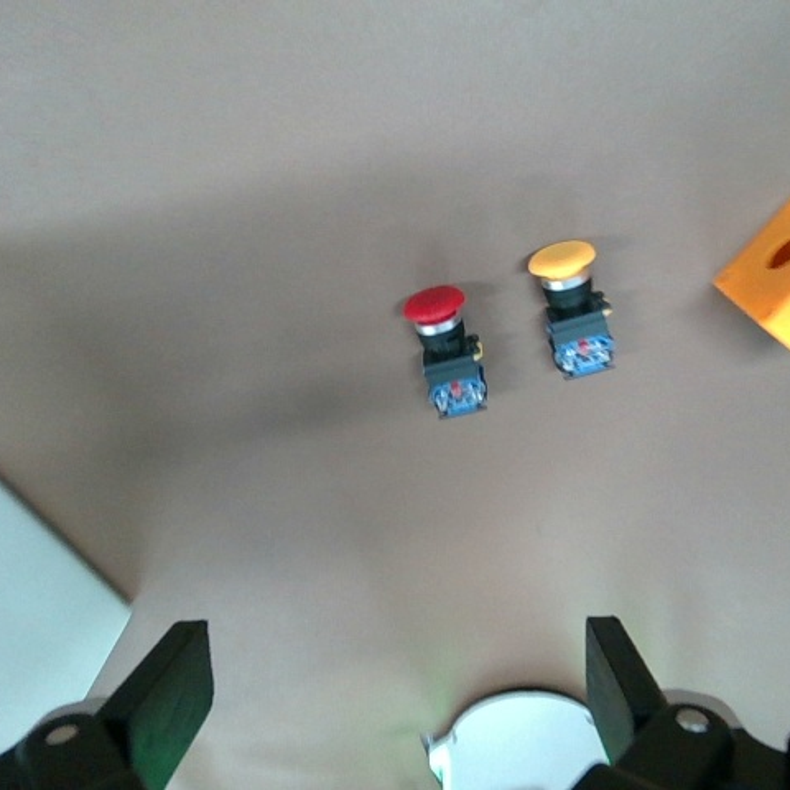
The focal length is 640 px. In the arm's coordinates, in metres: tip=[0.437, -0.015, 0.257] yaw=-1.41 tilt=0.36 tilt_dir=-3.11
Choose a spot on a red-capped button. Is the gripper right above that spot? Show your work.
Red-capped button: at (433, 305)
Where the gripper would land: (435, 315)
Gap right in the image ≈ -0.001 m
Gap up in the image ≈ 0.004 m
Image right, in the arm's axes = (cos(yaw), sin(yaw)) = (cos(-1.41), sin(-1.41)) = (0.160, -0.987)
Image up, in the arm's axes = (-sin(yaw), cos(yaw)) = (0.987, 0.160)
Move = gap right × image right + gap up × image up = -0.001 × (0.160, -0.987) + 0.004 × (0.987, 0.160) = (0.004, 0.002) m
Goal = tip + move = (0.437, -0.015) + (0.004, 0.002) = (0.441, -0.013) m
Length of the move = √(0.004² + 0.002²) = 0.004 m
Lined up (within 0.02 m)? 0.004 < 0.02, so yes
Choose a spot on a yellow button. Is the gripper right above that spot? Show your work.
Yellow button: at (558, 262)
Where the gripper would land: (435, 315)
Gap right in the image ≈ 0.070 m
Gap up in the image ≈ 0.032 m
Image right, in the arm's axes = (cos(yaw), sin(yaw)) = (cos(-1.41), sin(-1.41)) = (0.160, -0.987)
Image up, in the arm's axes = (-sin(yaw), cos(yaw)) = (0.987, 0.160)
Move = gap right × image right + gap up × image up = 0.070 × (0.160, -0.987) + 0.032 × (0.987, 0.160) = (0.043, -0.064) m
Goal = tip + move = (0.437, -0.015) + (0.043, -0.064) = (0.480, -0.079) m
Length of the move = √(0.043² + (-0.064)²) = 0.077 m
Lined up (within 0.02 m)? 0.077 ≥ 0.02, so no
